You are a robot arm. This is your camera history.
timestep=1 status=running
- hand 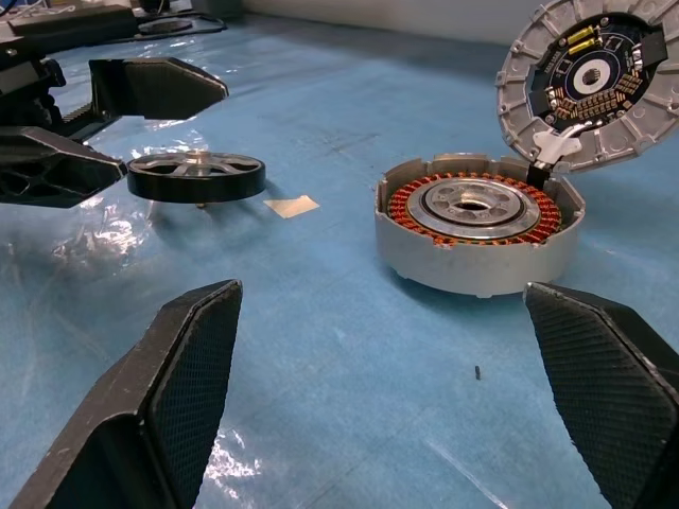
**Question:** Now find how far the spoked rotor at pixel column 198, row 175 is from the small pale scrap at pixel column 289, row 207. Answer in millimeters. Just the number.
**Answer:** 56

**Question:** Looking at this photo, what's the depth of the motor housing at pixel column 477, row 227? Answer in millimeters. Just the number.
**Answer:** 179

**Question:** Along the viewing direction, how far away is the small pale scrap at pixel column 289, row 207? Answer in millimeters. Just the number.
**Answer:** 261

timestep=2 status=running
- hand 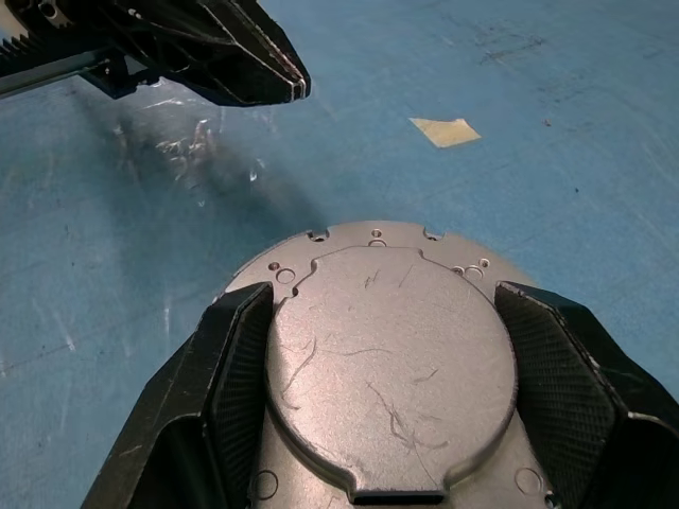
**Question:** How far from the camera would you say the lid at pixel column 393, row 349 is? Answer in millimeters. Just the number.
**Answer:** 85

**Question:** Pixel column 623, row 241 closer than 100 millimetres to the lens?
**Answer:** nope

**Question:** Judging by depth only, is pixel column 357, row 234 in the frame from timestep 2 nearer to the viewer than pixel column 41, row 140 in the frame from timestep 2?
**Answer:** yep

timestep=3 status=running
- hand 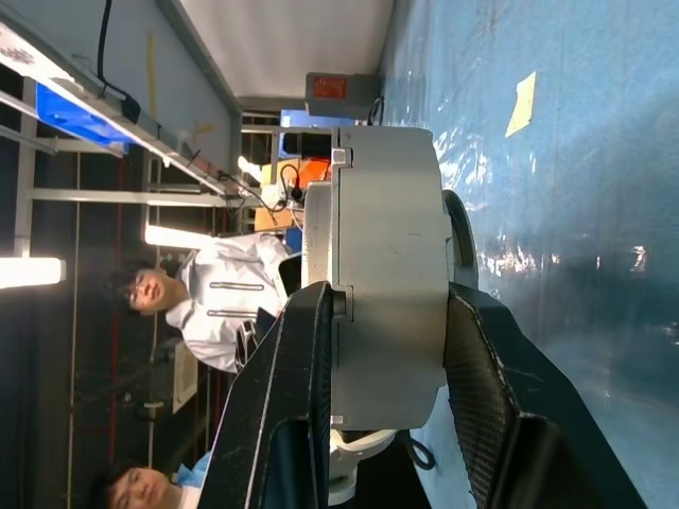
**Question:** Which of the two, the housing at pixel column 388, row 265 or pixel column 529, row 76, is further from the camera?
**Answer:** pixel column 529, row 76

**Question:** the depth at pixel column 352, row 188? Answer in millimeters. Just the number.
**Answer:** 100

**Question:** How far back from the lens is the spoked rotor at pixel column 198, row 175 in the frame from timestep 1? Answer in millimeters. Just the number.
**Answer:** 244

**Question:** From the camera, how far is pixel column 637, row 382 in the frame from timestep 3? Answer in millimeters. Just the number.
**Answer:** 124

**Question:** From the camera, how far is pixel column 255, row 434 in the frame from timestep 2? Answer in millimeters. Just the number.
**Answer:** 78

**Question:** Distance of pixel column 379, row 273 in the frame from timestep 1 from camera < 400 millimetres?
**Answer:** yep

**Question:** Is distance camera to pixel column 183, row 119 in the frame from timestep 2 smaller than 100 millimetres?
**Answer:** nope

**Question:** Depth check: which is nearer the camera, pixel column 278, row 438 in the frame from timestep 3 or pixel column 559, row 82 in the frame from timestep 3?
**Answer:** pixel column 278, row 438 in the frame from timestep 3

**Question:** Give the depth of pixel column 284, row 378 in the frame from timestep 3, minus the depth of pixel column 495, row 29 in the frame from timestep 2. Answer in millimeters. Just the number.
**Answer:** -225

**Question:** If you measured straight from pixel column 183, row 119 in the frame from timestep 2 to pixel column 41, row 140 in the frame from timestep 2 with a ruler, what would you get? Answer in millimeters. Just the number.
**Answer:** 78

